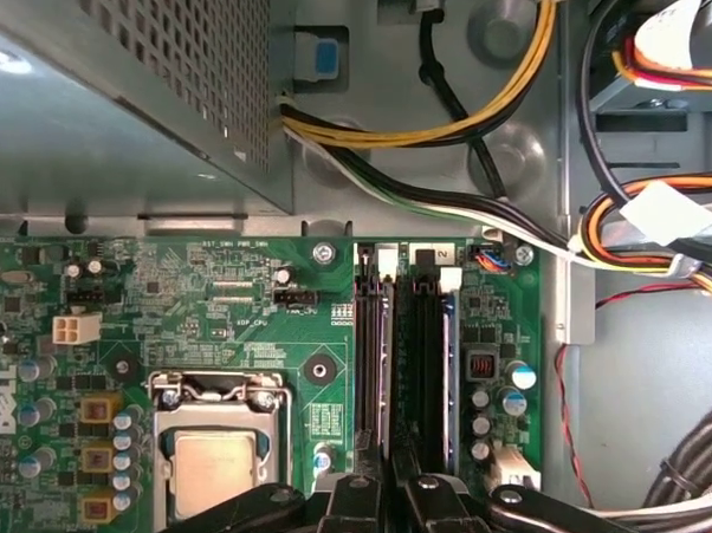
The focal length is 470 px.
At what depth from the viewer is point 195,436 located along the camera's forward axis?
168 mm

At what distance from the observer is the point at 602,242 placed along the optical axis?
0.15m

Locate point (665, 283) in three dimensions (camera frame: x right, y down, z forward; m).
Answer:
(0.119, 0.006, 0.179)

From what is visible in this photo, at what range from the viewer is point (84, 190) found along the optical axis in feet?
0.41

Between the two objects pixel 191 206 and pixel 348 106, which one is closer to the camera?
pixel 191 206

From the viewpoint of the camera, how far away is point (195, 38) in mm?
85

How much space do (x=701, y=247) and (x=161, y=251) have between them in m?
0.17

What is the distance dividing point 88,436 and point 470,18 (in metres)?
0.22

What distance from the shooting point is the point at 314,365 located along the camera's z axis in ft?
0.56

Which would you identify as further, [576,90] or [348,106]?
[348,106]

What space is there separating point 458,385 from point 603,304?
0.07 m

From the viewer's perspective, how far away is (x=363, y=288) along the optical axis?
161mm

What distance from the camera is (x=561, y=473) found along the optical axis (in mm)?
175

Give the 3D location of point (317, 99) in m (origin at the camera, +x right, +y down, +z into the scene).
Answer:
(-0.015, -0.065, 0.184)

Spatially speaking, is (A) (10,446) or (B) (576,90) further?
(A) (10,446)

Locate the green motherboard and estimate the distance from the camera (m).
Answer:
(213, 323), 0.174 m

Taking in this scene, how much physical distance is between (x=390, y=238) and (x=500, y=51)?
0.284ft

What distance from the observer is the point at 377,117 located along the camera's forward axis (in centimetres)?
18.3
